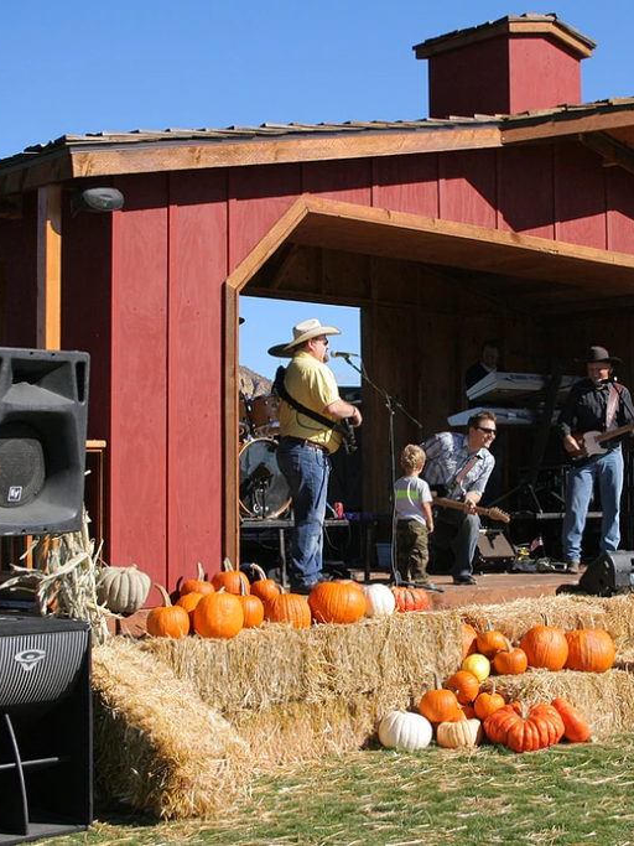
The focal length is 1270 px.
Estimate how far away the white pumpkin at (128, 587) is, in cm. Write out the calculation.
Opposite edges: (96, 586), (152, 586)
Actual size ≈ 28.3 cm
Size in pixels = 152 − 96 = 56 px
Depth = focal length × actual size ÷ size in pixels = 1270 × 28.3 ÷ 56 = 641.8 cm
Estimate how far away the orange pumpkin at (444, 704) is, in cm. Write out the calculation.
Opposite edges: (417, 706), (462, 706)
Actual size ≈ 24.5 cm
Size in pixels = 462 − 417 = 45 px
Depth = focal length × actual size ÷ size in pixels = 1270 × 24.5 ÷ 45 = 691.4 cm
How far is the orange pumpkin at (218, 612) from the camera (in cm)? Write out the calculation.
Opposite edges: (191, 615), (244, 615)
Actual size ≈ 26.0 cm
Size in pixels = 244 − 191 = 53 px
Depth = focal length × actual size ÷ size in pixels = 1270 × 26.0 ÷ 53 = 623.0 cm
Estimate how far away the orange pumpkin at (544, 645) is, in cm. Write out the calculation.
Opposite edges: (519, 646), (568, 646)
Actual size ≈ 28.8 cm
Size in pixels = 568 − 519 = 49 px
Depth = focal length × actual size ÷ size in pixels = 1270 × 28.8 ÷ 49 = 746.4 cm
